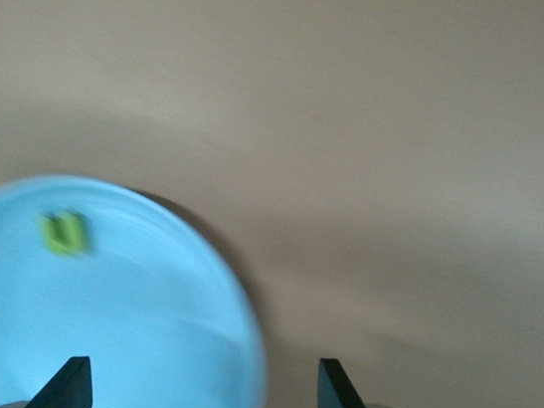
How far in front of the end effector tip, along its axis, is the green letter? roughly 5.5 centimeters
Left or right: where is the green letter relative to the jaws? left
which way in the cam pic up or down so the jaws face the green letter up
